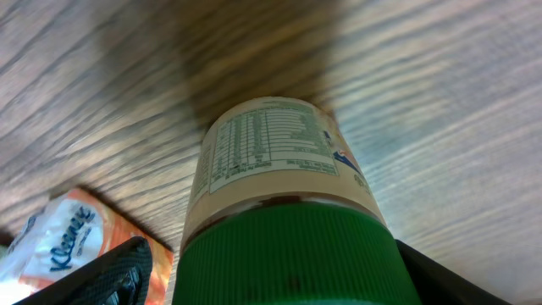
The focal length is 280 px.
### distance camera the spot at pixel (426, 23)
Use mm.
103

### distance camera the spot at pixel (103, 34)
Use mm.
98

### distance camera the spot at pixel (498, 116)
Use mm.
132

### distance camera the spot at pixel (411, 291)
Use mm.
64

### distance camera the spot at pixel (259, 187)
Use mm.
75

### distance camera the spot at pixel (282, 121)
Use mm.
100

